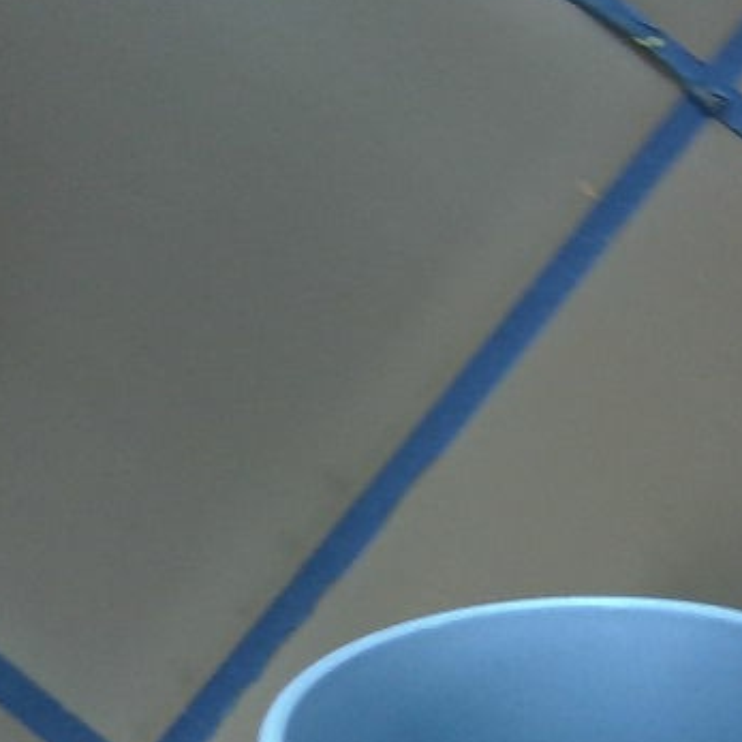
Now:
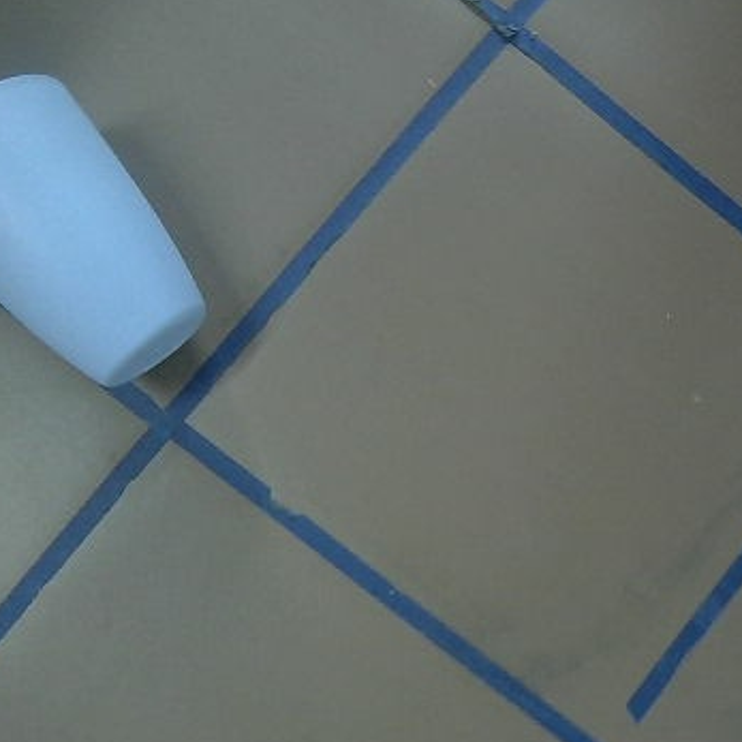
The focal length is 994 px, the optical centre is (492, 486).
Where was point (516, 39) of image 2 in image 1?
[726, 113]
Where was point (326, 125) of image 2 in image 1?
[409, 262]
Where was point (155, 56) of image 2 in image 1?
[116, 150]
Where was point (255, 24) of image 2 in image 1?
[288, 93]
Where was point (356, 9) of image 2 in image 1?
[457, 65]
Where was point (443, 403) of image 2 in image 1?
hidden
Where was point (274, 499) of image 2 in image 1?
out of view
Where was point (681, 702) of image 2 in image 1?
out of view
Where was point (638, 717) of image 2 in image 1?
out of view
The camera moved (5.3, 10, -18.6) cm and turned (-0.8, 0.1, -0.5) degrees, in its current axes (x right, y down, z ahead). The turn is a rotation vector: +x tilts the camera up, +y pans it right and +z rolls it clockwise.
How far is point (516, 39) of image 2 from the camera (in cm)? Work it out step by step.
Same point in image 1: (726, 113)
Lens distortion: small
Without the rotation = (726, 113) rotated by (0.8, -0.1, 0.5) degrees = (729, 99)
Disparity in x = 729 - 516 = 213 px
Pixels from centre = 729 - 492 = 237 px
Depth = (focal length * move right - pixels from centre * move ahead) / disparity = (994 * 5.3 - 237 * (-18.6)) / 213 = (5268.2 - (-4408.2)) / 213 = 9676.4 / 213 = 45.4 cm
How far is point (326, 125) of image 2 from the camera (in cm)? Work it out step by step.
Same point in image 1: (409, 262)
Lens distortion: small
Without the rotation = (409, 262) rotated by (0.8, -0.1, 0.5) degrees = (409, 247)
Disparity in y = 247 - 125 = 122 px
Pixels from centre = 247 - 486 = -239 px
Depth = (focal length * move down - pixels from centre * move ahead) / disparity = (994 * 10 - (-239) * (-18.6)) / 122 = (9940 - 4445.4) / 122 = 5494.6 / 122 = 45.0 cm
